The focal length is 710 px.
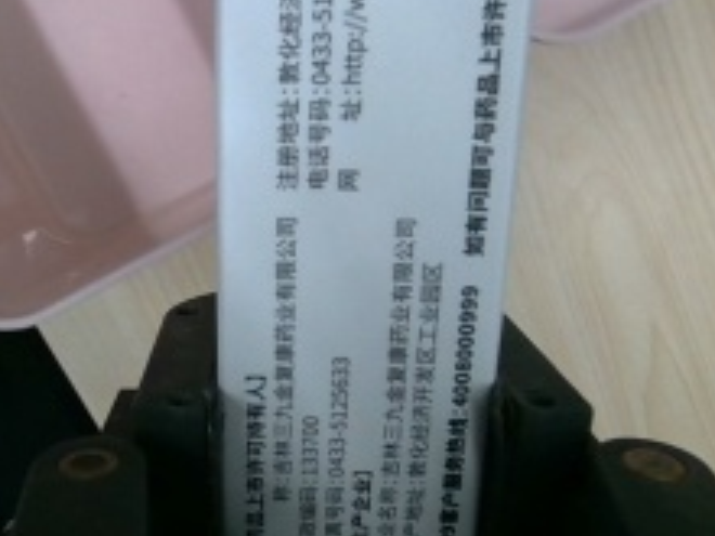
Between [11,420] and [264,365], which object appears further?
[11,420]

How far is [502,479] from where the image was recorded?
0.255ft

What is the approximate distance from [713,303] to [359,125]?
337mm

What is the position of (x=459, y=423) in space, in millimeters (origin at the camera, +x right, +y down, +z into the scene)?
(12, 18, 82)

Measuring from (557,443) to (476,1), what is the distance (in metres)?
0.047

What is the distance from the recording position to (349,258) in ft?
0.255

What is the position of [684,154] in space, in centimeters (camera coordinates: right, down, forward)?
(14.7, -5.1, 34.5)

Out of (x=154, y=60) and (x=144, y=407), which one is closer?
(x=144, y=407)

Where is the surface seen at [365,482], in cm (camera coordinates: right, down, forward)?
(0.1, 2.5, 8.2)

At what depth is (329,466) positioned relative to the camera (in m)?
0.082

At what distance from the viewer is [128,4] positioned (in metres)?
0.287

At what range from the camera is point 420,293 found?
7.9 centimetres

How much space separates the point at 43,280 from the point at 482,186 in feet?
0.593

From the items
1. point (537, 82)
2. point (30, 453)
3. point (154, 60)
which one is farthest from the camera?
point (30, 453)

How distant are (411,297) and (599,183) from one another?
0.284 metres

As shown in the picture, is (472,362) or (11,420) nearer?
(472,362)

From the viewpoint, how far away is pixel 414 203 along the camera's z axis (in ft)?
0.255

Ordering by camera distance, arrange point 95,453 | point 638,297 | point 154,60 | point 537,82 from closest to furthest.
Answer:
point 95,453
point 154,60
point 537,82
point 638,297

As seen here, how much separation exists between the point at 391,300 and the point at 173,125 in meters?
0.241

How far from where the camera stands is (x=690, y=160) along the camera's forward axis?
13.65 inches

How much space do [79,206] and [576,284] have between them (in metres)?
0.232

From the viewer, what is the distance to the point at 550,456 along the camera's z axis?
0.077m

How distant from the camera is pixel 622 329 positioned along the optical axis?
35.8 centimetres
